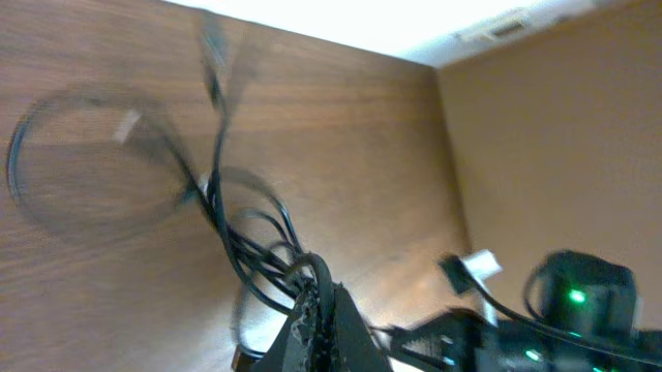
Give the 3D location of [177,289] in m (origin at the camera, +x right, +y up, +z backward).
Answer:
(-0.153, -0.102, -0.330)

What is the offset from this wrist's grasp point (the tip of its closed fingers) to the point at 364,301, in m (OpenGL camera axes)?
(0.056, -0.157, -0.463)

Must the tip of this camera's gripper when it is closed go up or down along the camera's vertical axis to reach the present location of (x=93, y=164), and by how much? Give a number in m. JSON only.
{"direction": "up", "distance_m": 0.053}

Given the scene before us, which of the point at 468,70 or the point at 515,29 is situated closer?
the point at 515,29

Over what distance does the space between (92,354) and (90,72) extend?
24.3 centimetres

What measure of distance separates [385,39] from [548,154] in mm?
511

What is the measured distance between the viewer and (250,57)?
44.5 cm

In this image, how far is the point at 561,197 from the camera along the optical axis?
821mm

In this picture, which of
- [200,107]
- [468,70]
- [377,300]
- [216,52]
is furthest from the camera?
[468,70]

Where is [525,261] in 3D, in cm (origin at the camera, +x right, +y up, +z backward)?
(52.1, -20.2, -89.4)

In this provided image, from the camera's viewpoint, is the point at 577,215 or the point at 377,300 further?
the point at 577,215

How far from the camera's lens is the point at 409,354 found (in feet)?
1.136

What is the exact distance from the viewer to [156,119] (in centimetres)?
33.9

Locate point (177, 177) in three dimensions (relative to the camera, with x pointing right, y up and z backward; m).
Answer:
(-0.159, 0.010, -0.346)

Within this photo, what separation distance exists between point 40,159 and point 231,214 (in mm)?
178

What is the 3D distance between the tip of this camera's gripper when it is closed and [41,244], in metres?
0.276

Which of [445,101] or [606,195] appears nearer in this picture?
[606,195]

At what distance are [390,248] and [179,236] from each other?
408 mm

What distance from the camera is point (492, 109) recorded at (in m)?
0.886

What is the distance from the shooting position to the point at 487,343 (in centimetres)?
31.3

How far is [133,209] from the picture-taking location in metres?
0.310

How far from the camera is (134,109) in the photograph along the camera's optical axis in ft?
1.063

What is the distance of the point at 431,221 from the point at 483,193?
238 mm

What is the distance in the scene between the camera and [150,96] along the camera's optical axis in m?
0.337

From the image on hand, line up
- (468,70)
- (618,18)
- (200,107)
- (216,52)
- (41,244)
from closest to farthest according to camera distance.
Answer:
1. (41,244)
2. (200,107)
3. (216,52)
4. (618,18)
5. (468,70)

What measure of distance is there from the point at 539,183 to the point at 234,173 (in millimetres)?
783

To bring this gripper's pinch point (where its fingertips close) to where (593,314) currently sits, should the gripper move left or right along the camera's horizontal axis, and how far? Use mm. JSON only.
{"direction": "right", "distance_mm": 226}
